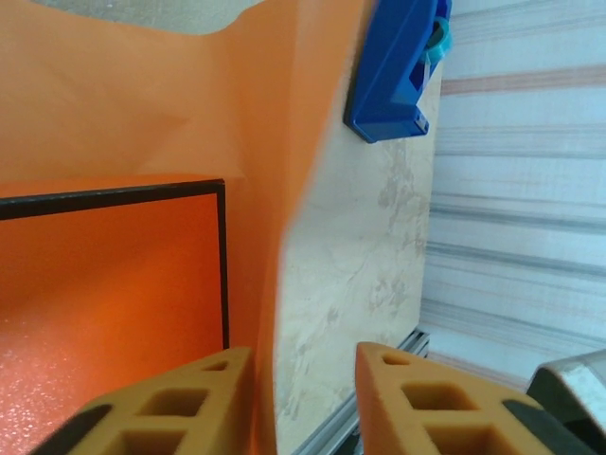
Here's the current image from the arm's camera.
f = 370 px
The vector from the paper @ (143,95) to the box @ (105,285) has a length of 11.7 cm.
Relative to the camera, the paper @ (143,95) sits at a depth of 18.9 cm.
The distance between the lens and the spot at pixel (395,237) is 51.4 cm.
